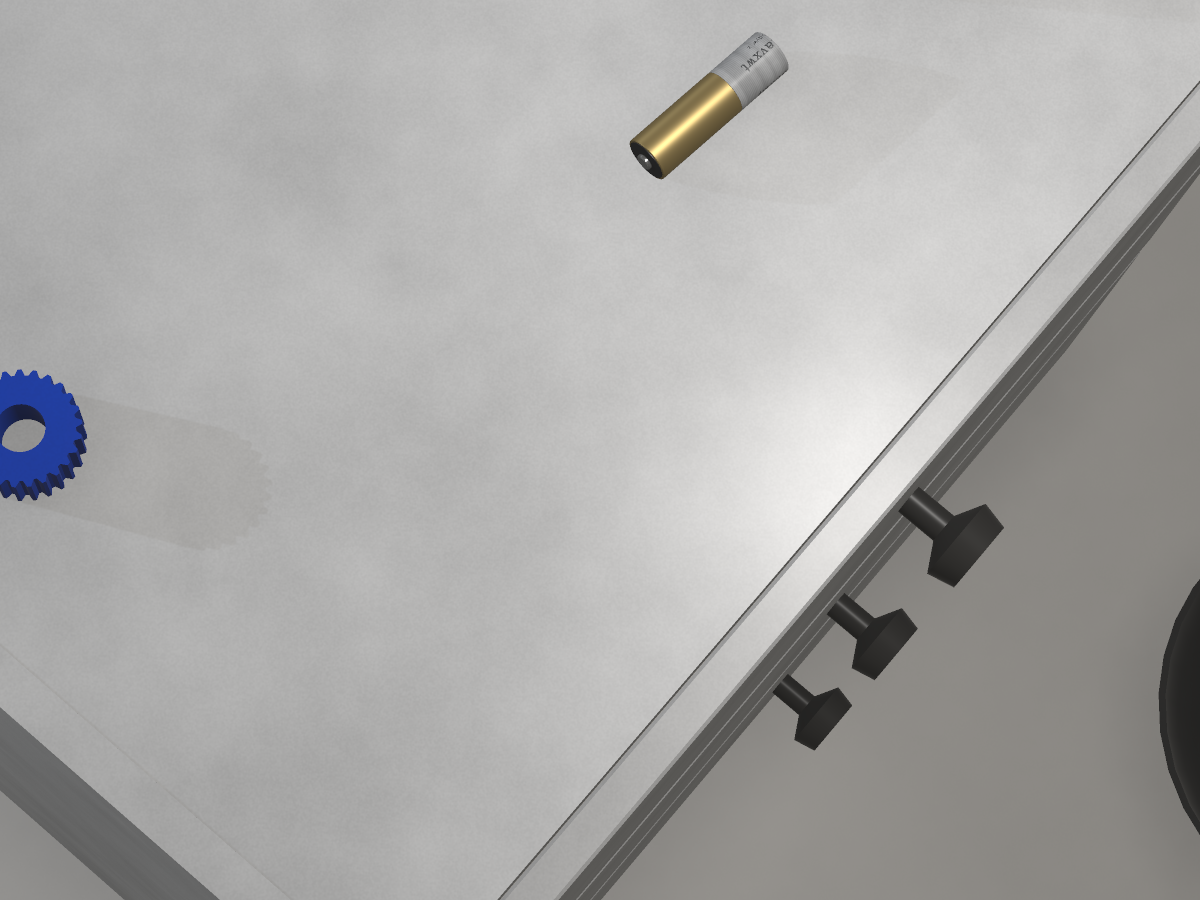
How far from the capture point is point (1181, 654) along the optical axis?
1.307 meters

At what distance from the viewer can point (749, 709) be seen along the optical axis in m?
1.126

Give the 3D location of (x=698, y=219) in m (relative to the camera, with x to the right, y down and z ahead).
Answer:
(0.028, -0.066, 0.875)

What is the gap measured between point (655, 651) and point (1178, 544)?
1.863 ft

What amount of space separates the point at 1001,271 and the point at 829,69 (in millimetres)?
77

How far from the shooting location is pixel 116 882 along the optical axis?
120.0 cm

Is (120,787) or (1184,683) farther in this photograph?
(1184,683)

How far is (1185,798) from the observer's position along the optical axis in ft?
4.189

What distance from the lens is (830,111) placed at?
2.908 ft

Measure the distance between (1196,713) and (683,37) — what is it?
54.1 cm

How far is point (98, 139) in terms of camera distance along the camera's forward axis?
2.849 ft

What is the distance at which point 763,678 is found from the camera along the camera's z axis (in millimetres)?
995

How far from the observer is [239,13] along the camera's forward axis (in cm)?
88.1

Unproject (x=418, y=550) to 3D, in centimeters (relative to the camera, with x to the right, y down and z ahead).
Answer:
(-5.0, 2.8, 84.4)

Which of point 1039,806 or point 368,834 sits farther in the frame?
point 1039,806

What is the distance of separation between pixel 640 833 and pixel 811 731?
0.177 metres

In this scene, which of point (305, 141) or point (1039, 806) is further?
point (1039, 806)
